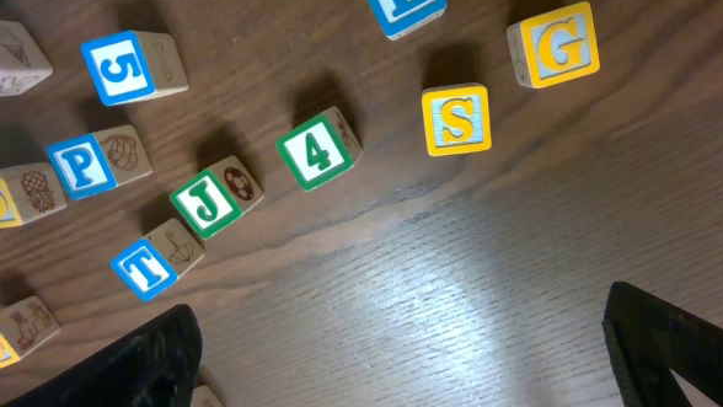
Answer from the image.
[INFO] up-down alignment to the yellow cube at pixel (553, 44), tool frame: Up 54 millimetres
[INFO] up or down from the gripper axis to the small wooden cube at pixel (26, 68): Up
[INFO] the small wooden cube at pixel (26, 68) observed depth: 208 millimetres
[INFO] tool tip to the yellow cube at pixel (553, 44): 142 millimetres
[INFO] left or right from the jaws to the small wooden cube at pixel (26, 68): Left
